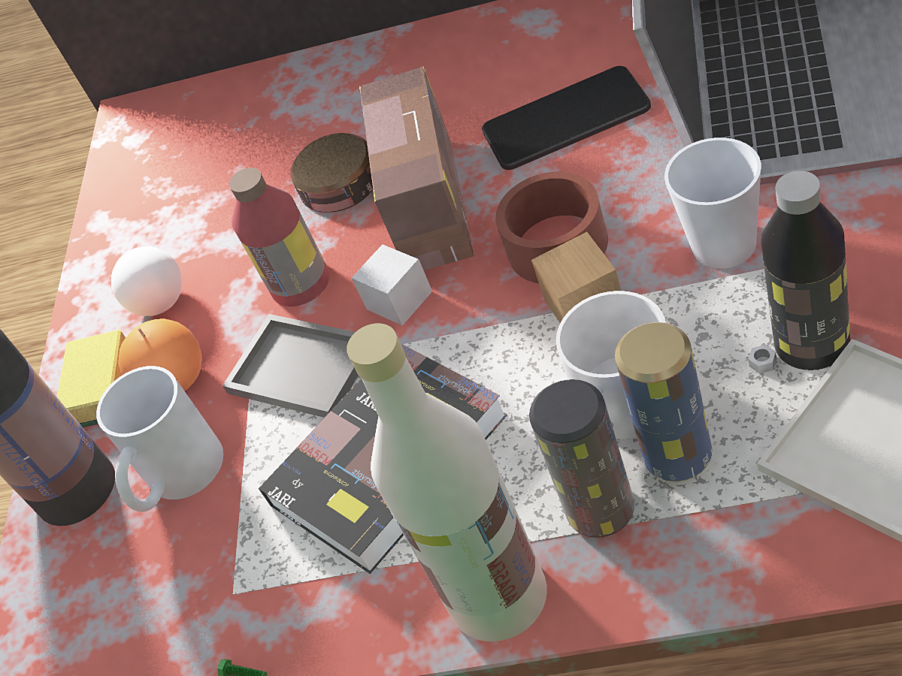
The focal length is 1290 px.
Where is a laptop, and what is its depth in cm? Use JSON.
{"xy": [782, 78], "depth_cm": 120.7}
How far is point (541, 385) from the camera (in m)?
1.07
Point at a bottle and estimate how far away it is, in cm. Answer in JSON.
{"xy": [806, 276], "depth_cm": 92.4}
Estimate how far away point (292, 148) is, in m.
1.36
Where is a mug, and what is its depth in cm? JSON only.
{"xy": [163, 446], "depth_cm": 104.5}
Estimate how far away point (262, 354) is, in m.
1.17
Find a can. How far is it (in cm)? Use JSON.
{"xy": [333, 173], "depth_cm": 126.1}
